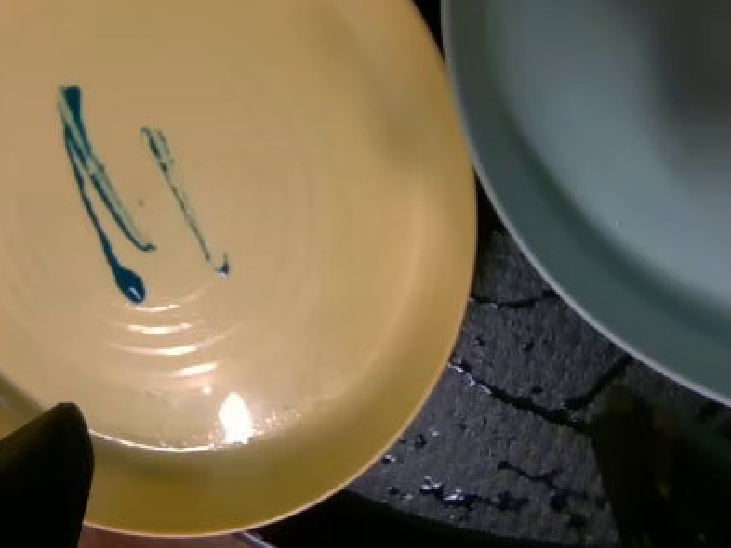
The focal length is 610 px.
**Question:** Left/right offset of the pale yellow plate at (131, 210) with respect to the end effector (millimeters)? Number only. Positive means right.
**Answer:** -57

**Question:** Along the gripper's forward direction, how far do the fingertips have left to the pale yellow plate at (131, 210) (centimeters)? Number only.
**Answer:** 8.7

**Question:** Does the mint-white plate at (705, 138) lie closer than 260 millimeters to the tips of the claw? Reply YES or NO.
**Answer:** YES

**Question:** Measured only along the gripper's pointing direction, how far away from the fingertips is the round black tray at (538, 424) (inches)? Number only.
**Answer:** 2.3

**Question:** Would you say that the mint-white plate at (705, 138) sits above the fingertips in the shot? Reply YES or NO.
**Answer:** YES

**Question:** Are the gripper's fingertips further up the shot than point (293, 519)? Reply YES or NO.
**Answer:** YES

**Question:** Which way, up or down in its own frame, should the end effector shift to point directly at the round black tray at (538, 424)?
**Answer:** down

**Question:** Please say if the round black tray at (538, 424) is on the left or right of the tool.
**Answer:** right

